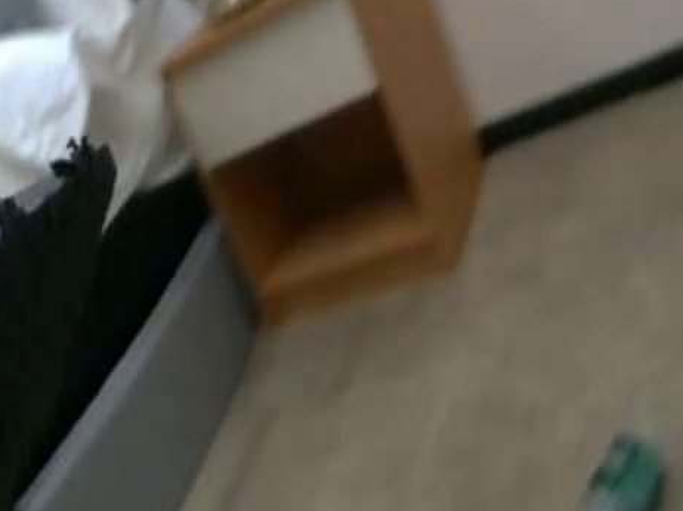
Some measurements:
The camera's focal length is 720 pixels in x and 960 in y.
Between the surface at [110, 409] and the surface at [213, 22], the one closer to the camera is the surface at [110, 409].
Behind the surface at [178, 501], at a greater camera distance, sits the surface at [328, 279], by 0.19 m.
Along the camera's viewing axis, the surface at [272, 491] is 1.06 m out.
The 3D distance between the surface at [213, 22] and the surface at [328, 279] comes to 0.40 m.
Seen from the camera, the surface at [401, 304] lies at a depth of 1.23 m.
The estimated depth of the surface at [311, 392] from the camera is 1.19 m.
